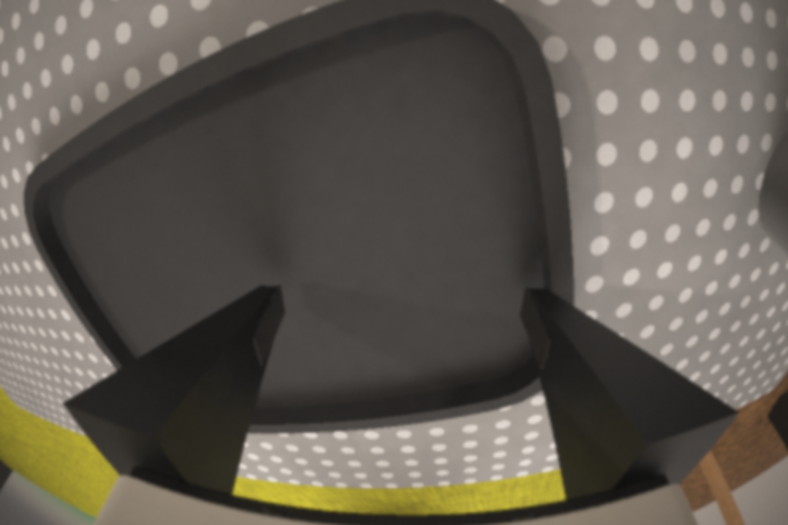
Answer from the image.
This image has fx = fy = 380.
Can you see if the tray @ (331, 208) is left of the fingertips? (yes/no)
Yes
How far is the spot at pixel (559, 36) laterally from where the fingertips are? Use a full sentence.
The side offset from the fingertips to the spot at pixel (559, 36) works out to 39 mm to the right.
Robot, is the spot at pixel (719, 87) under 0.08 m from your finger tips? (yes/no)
No
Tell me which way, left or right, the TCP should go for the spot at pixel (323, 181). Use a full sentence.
In the photo, the spot at pixel (323, 181) is found to the left of the gripper.
